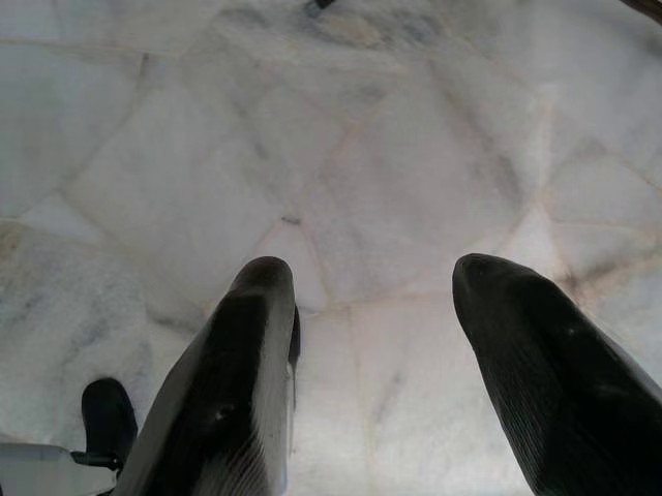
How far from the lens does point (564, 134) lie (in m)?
0.722

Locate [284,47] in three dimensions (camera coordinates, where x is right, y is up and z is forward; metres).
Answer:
(-0.083, 0.350, 0.735)

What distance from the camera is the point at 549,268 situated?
682 mm

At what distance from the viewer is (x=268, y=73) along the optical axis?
729 mm

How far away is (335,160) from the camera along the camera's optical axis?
2.318 feet

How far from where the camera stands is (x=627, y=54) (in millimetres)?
813

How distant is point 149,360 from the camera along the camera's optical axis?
66.6cm

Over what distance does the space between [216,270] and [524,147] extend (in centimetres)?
56.2

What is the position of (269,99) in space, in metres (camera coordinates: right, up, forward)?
(-0.109, 0.252, 0.722)

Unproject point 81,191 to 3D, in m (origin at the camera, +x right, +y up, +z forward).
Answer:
(-0.427, 0.090, 0.705)

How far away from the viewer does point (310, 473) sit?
0.645 meters

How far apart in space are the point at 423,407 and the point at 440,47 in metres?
0.615

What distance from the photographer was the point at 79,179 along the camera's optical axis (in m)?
0.709

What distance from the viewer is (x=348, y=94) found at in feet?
2.366

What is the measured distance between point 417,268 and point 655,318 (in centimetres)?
39.0

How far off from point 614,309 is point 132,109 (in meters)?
0.881

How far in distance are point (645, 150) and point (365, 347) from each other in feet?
1.952

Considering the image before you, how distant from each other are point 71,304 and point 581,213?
857 millimetres
